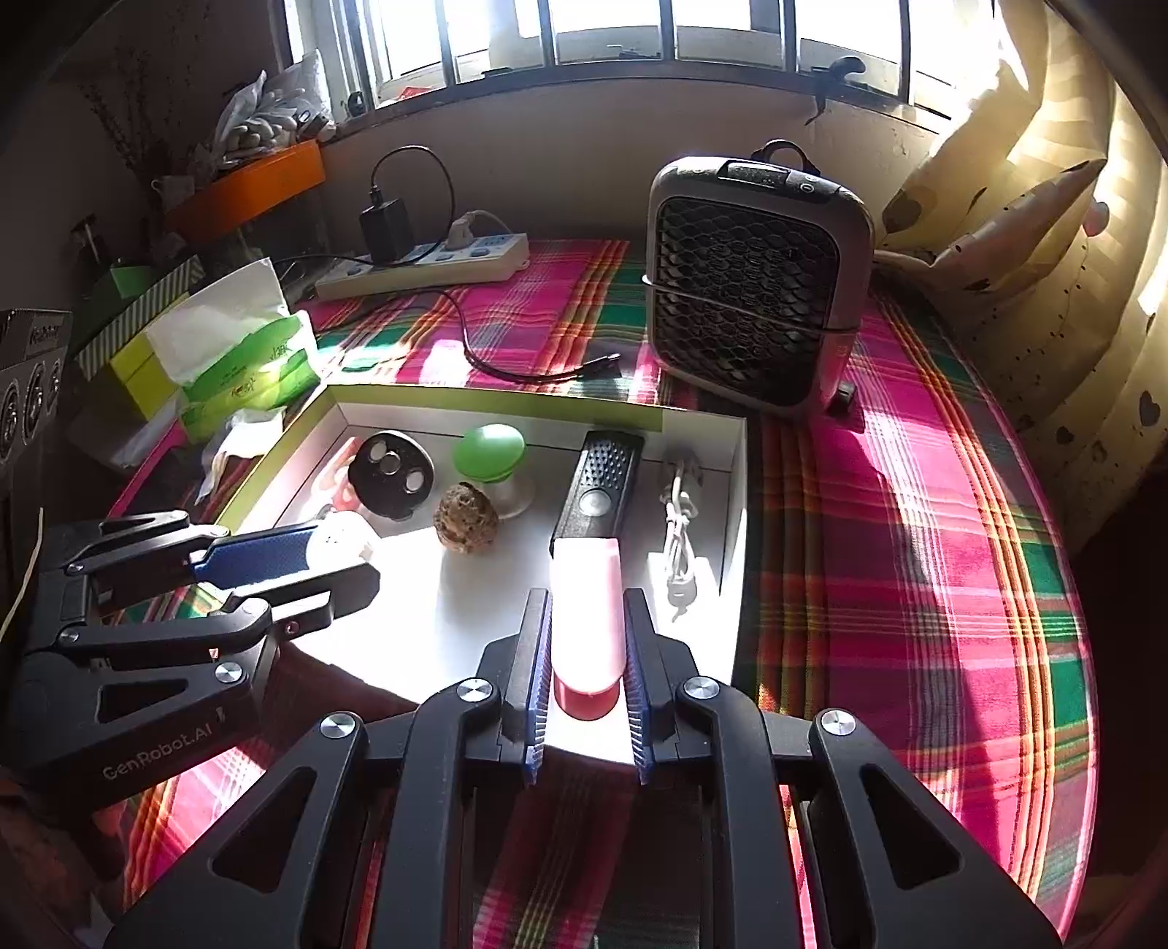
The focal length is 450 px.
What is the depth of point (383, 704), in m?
0.153
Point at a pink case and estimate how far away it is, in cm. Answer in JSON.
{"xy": [585, 565], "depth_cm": 11.6}
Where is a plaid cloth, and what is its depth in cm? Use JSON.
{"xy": [910, 594], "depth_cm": 16.0}
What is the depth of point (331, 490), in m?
0.206
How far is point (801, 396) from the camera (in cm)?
20.7
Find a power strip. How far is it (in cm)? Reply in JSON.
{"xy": [493, 258], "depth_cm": 37.7}
